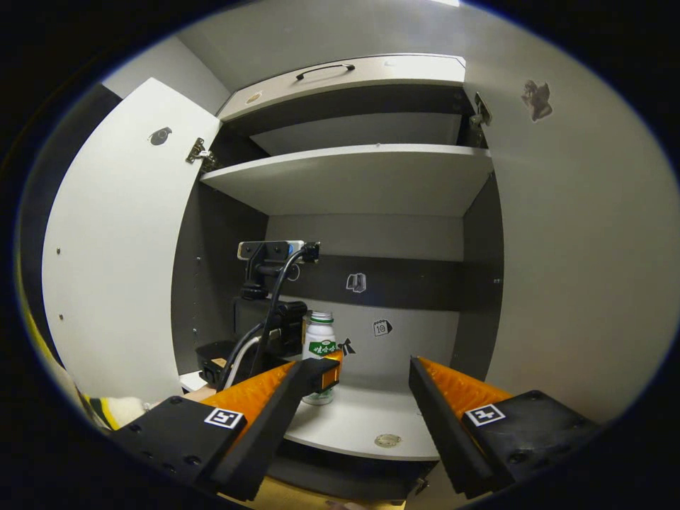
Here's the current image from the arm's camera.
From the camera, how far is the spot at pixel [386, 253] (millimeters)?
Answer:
Looks like 466 mm.
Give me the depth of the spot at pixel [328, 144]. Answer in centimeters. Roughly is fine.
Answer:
The depth is 49 cm.
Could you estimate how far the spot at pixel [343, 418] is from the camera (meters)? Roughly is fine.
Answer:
0.28 m or so.
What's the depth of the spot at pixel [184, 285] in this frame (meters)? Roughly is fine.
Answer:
Depth: 0.35 m.
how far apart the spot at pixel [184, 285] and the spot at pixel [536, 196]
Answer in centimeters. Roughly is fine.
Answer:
Estimated: 50 cm.
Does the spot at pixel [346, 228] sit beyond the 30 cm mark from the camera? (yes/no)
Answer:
yes
